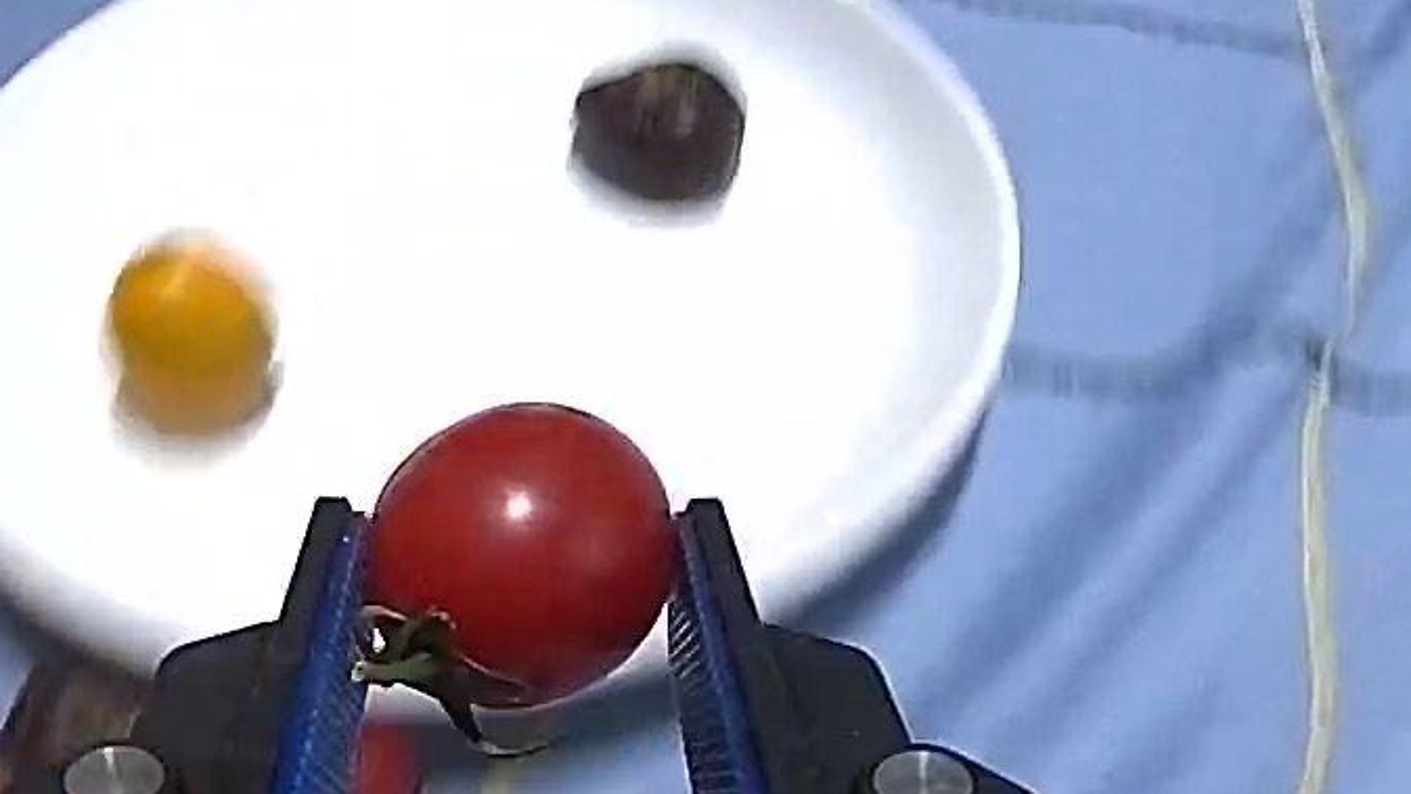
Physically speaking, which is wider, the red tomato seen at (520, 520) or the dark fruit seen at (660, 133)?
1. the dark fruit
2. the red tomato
1

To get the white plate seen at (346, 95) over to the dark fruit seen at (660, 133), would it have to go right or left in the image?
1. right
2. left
1

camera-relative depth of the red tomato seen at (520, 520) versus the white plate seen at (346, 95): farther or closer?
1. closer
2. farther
1

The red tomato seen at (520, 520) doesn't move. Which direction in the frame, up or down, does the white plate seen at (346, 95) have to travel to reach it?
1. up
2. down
2

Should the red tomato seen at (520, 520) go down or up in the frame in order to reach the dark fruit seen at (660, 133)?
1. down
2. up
2

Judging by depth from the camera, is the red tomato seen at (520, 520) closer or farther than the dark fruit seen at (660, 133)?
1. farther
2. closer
2

